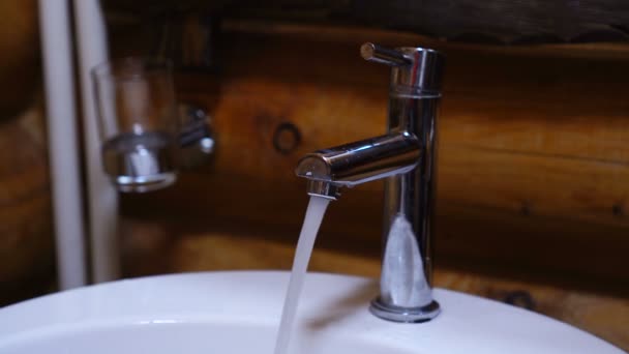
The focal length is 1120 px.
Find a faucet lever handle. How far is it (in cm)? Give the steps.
Location: (384, 55)
Edges: (360, 49), (412, 62)
Apparent size = √((412 − 360)² + (62 − 49)²) = 54 px
Real size ≈ 3.2 cm
Depth = focal length × real size ÷ apparent size = 1120 × 3.2 ÷ 54 = 66.4 cm
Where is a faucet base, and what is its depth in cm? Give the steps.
Location: (405, 312)
Edges: (369, 311), (438, 314)
Apparent size = √((438 − 369)² + (314 − 311)²) = 69 px
Real size ≈ 4.6 cm
Depth = focal length × real size ÷ apparent size = 1120 × 4.6 ÷ 69 = 74.7 cm
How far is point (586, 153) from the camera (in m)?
0.812
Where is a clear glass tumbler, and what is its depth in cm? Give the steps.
Location: (137, 122)
Edges: (130, 57), (145, 190)
Apparent size = √((145 − 130)² + (190 − 57)²) = 134 px
Real size ≈ 10.9 cm
Depth = focal length × real size ÷ apparent size = 1120 × 10.9 ÷ 134 = 91.1 cm
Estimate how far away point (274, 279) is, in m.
0.800
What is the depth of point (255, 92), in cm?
94.1
